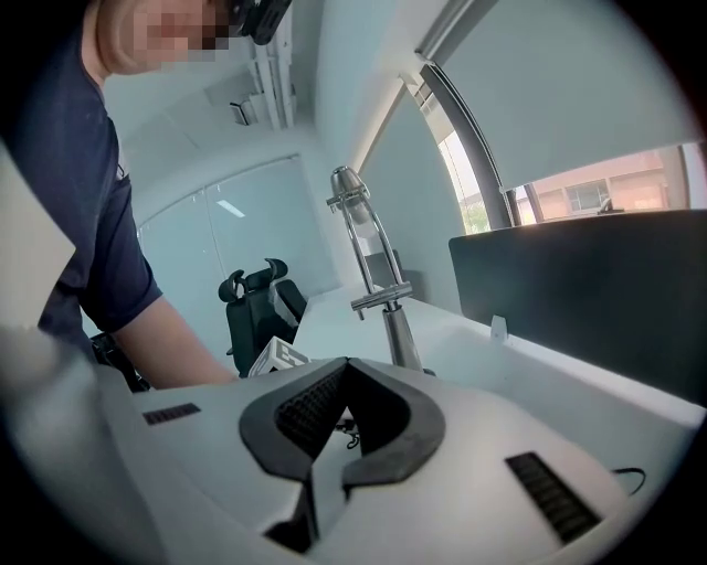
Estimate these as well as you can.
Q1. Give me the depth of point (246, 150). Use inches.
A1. 60 inches

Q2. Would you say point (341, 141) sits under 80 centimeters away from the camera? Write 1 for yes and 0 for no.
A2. 0

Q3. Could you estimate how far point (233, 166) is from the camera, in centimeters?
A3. 150 centimeters

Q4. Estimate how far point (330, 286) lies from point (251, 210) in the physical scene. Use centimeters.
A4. 123 centimeters

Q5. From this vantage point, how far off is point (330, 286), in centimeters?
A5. 182 centimeters

